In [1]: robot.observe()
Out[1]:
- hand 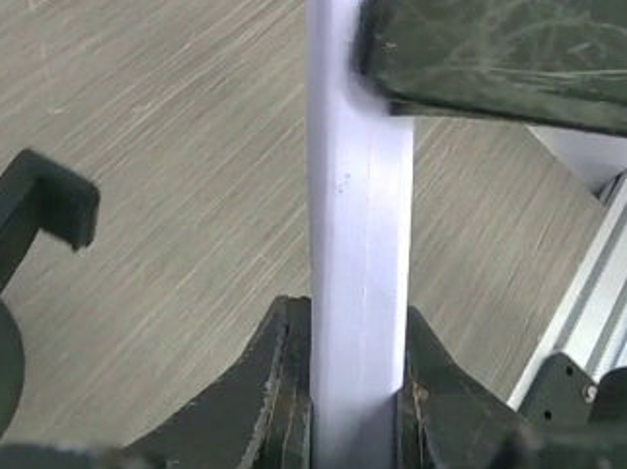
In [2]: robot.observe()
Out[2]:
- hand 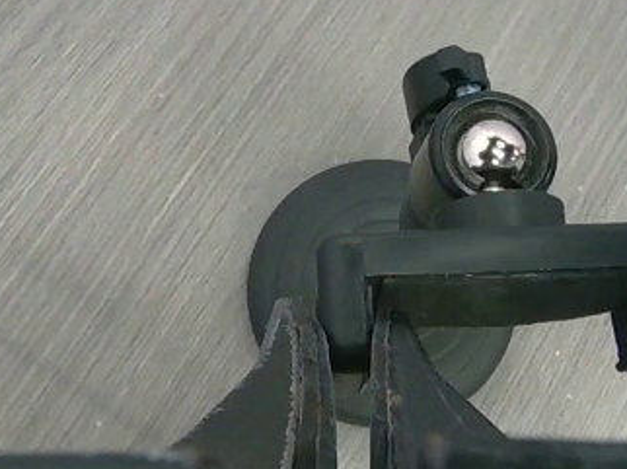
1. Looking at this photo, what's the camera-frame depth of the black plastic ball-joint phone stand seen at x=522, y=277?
13.3 cm.
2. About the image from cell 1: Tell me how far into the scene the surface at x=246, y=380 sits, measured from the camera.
10.3 cm.
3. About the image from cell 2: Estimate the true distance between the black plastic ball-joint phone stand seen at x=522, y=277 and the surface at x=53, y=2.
28.7 cm.
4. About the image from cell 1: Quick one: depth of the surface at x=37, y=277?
39.4 cm.
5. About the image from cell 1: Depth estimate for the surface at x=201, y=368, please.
41.2 cm.
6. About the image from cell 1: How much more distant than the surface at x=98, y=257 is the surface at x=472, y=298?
10.0 cm.
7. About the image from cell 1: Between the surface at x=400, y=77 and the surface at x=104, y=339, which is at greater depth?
The surface at x=104, y=339.
